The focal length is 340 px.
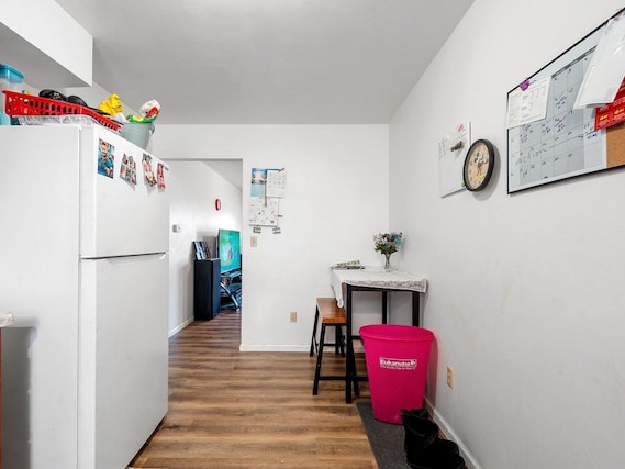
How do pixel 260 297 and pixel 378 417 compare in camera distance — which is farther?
pixel 260 297

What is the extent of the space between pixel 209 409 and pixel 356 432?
38.8 inches

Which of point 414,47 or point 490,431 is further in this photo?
point 414,47

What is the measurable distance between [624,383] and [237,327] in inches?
156

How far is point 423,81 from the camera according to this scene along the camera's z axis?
2.49 m

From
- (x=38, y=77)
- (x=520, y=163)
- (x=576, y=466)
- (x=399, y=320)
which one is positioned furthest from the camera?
(x=399, y=320)

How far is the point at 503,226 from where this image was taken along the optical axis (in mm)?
1478

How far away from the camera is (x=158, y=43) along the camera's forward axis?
206 centimetres

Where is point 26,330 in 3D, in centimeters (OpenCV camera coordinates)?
(-114, 38, 132)

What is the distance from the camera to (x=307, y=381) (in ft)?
9.02

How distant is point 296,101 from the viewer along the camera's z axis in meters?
2.96

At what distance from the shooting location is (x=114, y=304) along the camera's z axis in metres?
1.48

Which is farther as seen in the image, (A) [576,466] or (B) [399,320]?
(B) [399,320]

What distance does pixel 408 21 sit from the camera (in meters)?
1.88

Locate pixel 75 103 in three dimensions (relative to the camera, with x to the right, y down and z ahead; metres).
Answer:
(-1.06, -0.58, 1.48)

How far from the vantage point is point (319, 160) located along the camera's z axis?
140 inches

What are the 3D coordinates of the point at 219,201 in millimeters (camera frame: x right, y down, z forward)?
(-1726, -607, 6198)

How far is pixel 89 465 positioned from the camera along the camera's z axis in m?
1.34

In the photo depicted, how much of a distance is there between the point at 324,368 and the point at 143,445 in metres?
1.61

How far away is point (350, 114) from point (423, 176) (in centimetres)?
113

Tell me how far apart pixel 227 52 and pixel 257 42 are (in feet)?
0.77

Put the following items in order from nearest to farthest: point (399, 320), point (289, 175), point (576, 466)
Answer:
point (576, 466)
point (399, 320)
point (289, 175)

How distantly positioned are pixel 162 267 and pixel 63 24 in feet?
4.54
